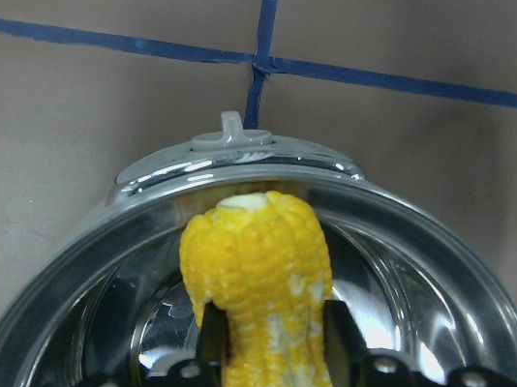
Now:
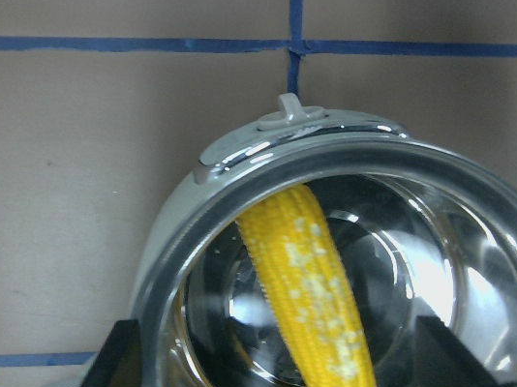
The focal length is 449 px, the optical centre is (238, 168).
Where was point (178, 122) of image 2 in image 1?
[116, 130]
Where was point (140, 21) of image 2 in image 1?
[87, 11]
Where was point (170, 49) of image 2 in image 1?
[117, 47]
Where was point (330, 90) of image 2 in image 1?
[294, 117]
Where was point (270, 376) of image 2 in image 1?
out of view
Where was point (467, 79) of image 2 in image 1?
[448, 125]
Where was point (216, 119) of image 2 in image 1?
[160, 132]
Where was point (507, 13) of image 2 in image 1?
[500, 57]
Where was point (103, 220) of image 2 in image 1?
[13, 231]
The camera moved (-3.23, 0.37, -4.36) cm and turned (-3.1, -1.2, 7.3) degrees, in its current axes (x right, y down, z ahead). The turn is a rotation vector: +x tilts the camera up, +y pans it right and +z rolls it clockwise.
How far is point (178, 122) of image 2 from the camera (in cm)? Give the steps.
In image 1: (116, 130)
Lens distortion: small
Without the rotation = (116, 130) rotated by (3.1, 1.2, -7.3) degrees = (120, 121)
Parallax in x = 120 - 178 = -58 px
Pixels from centre = 120 - 238 = -118 px
Depth = (focal length * move right - pixels from centre * move ahead) / parallax = (449 * (-3.23) - (-118) * (-4.36)) / (-58) = (-1450.27 - 514.48) / (-58) = -1964.75 / (-58) = 33.9 cm
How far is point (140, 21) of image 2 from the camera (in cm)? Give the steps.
In image 1: (87, 11)
Lens distortion: small
Without the rotation = (87, 11) rotated by (3.1, 1.2, -7.3) degrees = (74, 5)
Parallax in x = 74 - 140 = -66 px
Pixels from centre = 74 - 238 = -164 px
Depth = (focal length * move right - pixels from centre * move ahead) / parallax = (449 * (-3.23) - (-164) * (-4.36)) / (-66) = (-1450.27 - 715.04) / (-66) = -2165.31 / (-66) = 32.8 cm
